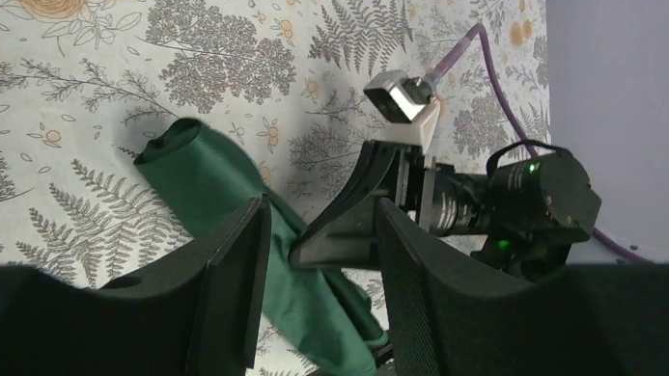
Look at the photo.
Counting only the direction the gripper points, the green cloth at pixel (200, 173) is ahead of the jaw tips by 3 inches.
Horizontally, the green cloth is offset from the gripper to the left.
